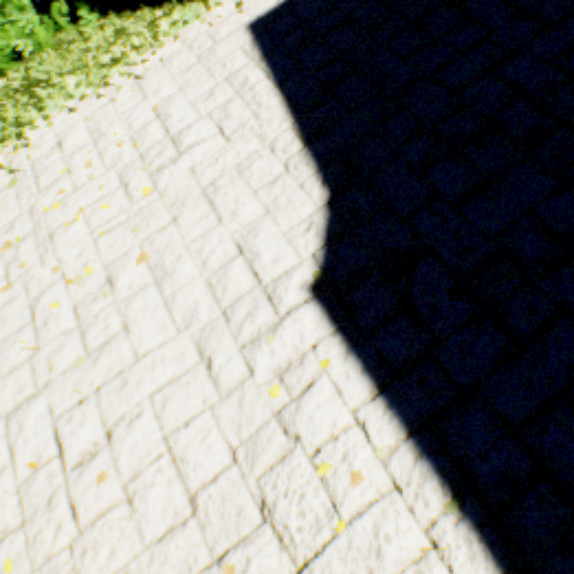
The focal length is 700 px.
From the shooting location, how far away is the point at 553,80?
5.67 metres

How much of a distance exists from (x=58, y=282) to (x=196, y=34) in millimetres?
3555

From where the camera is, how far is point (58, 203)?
7.57 m

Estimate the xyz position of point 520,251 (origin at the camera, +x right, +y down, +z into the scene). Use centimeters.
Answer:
(168, -27, 498)

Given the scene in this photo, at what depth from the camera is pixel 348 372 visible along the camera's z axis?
508 cm

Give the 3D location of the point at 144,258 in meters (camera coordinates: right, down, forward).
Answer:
(-1.27, -0.31, 6.57)

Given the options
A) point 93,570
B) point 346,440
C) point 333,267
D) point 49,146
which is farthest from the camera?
point 49,146

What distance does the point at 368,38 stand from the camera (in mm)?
7006

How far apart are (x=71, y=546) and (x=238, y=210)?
280 centimetres

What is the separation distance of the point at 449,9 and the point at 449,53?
2.31 feet

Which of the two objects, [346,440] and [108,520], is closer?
[346,440]

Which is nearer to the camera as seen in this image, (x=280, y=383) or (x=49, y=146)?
(x=280, y=383)

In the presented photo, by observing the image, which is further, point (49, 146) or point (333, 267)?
point (49, 146)

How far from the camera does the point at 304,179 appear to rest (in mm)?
6275

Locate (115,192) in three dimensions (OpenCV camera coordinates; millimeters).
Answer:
(-1728, -1009, 7291)

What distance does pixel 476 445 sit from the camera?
4.46m

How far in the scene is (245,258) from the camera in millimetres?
6061

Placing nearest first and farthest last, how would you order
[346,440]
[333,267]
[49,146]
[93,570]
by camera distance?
[346,440] < [93,570] < [333,267] < [49,146]

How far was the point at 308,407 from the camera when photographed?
5.08 m

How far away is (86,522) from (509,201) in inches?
147

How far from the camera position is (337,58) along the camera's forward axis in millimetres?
7032

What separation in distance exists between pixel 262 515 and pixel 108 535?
1123 millimetres

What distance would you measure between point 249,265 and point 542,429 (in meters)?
2.68
